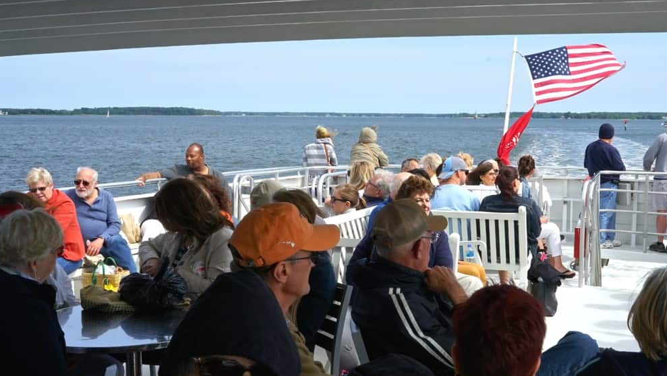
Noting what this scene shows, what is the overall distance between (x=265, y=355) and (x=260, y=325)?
0.17ft

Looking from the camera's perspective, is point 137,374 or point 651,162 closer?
point 137,374

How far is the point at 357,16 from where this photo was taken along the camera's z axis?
5.42 metres

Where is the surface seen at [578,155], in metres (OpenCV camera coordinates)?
(12.18, -1.61, 39.03)

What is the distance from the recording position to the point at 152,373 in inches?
178

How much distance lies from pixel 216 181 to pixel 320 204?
5.62 meters

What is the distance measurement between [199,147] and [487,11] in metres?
4.58

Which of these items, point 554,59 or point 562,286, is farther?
point 554,59

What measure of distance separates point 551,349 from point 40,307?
6.27ft

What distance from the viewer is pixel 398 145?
7467cm

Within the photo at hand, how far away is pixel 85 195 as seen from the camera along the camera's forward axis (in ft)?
24.8

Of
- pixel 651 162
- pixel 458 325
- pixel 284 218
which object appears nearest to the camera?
pixel 458 325

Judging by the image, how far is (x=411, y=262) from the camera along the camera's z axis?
3212 mm

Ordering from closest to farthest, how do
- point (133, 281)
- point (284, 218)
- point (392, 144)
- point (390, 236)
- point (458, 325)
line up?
point (458, 325) < point (284, 218) < point (390, 236) < point (133, 281) < point (392, 144)

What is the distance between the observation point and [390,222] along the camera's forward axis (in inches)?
126

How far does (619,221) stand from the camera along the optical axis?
11.3 metres

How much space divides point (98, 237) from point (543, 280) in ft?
13.3

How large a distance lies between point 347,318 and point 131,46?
3149 mm

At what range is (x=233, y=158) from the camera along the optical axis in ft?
187

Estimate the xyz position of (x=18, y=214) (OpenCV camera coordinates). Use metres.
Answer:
(-1.18, 0.10, 3.10)

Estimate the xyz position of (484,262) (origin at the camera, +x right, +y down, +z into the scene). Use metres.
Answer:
(1.30, 0.64, 6.81)

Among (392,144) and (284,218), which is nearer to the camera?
(284,218)

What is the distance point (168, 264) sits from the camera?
401 cm
